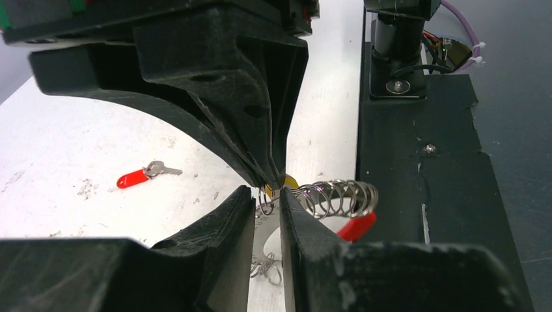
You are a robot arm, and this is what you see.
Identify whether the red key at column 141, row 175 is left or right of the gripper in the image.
left
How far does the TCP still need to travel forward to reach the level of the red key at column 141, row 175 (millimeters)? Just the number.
136
